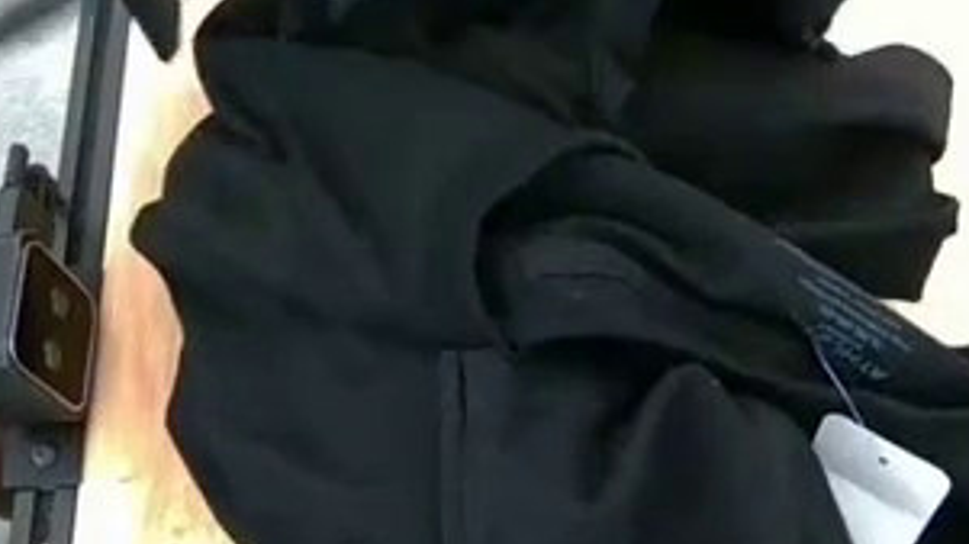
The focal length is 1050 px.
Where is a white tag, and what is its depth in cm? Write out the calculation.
Location: (877, 490)
Edge pixels: (823, 470), (923, 528)
Size in pixels = √((923 − 823)² + (528 − 470)²) = 116 px
Actual size ≈ 3.0 cm
Depth = focal length × actual size / size in pixels = 1050 × 3.0 / 116 = 27.2 cm
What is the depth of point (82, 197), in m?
0.378
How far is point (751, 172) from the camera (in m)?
0.340
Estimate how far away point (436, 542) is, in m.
0.289
